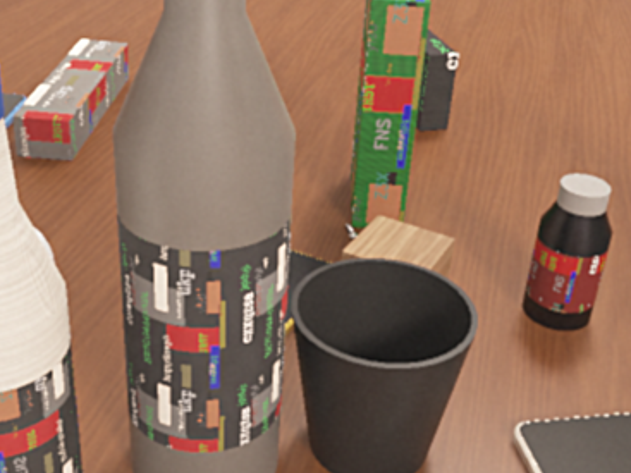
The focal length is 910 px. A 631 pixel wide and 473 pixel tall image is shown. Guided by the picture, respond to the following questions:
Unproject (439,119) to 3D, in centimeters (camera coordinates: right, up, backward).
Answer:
(11.4, 10.8, -84.4)

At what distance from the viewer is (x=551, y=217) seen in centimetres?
56.9

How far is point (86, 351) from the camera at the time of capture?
1.785 feet

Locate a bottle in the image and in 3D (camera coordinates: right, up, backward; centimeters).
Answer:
(569,255), at (15.6, -1.2, -56.3)

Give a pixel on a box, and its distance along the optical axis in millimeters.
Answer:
(387, 92), 630 millimeters

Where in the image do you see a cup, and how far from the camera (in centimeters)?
(370, 399), 42.5 centimeters

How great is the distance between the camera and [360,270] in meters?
0.487

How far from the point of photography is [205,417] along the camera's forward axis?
0.413 m

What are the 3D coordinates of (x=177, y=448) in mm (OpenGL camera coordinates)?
(-64, -98, -424)

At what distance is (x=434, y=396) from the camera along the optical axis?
433mm

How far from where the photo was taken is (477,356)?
22.16 inches

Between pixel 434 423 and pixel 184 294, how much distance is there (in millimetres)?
152

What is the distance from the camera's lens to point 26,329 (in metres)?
0.335

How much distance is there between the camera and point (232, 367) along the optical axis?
1.321 feet
